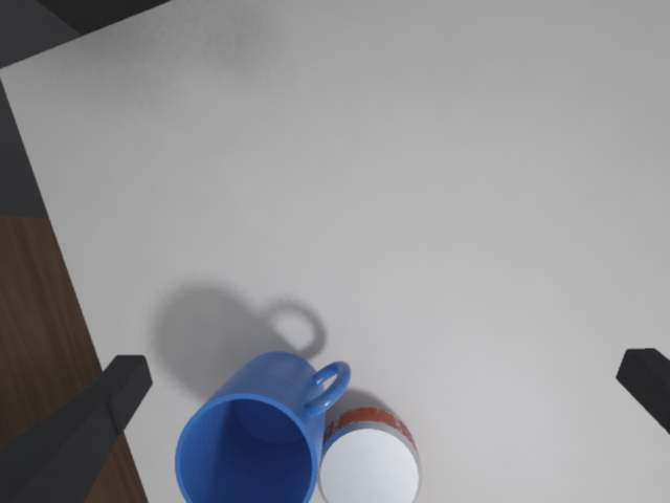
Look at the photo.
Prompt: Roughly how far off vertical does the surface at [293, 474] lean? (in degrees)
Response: 1 deg

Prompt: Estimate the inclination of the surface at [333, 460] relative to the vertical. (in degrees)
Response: 90 deg

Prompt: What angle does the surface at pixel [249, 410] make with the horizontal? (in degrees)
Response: 0 deg

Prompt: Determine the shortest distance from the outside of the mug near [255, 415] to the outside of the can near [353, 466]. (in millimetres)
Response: 6 millimetres

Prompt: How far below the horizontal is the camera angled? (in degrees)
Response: 87 deg

